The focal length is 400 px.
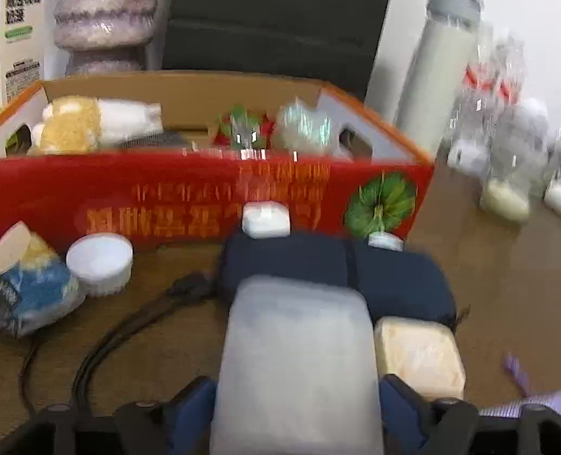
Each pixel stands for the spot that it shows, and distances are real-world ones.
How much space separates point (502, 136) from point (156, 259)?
1.207 ft

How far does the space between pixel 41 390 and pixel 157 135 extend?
0.25 metres

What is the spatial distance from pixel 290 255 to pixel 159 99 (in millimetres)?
284

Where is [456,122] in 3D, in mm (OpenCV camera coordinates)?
(288, -183, 612)

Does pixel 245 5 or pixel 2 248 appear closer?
pixel 2 248

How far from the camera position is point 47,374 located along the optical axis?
0.535 feet

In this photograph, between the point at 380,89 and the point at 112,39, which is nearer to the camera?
the point at 112,39

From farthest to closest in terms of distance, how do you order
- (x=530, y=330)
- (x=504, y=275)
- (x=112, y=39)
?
(x=112, y=39), (x=504, y=275), (x=530, y=330)

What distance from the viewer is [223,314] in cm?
21.9

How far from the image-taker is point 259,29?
17.30 inches

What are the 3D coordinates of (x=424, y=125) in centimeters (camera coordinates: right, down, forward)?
(17.5, -13.1, 46.9)

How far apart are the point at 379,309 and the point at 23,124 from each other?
330 mm

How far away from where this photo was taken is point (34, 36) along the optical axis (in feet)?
1.15

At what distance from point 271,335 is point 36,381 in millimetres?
119

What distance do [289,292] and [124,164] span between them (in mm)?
121

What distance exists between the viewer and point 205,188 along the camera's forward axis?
240mm

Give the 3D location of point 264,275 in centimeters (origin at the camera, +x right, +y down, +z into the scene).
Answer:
(-0.8, 2.5, 21.1)

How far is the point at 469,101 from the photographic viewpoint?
577 mm

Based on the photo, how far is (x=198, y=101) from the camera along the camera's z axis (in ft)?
1.41

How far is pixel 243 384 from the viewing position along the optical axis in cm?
12.8

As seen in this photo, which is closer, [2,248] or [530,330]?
[2,248]

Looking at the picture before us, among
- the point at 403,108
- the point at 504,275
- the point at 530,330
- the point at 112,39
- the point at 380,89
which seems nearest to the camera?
the point at 530,330

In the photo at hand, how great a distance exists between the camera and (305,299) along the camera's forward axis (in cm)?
16.8
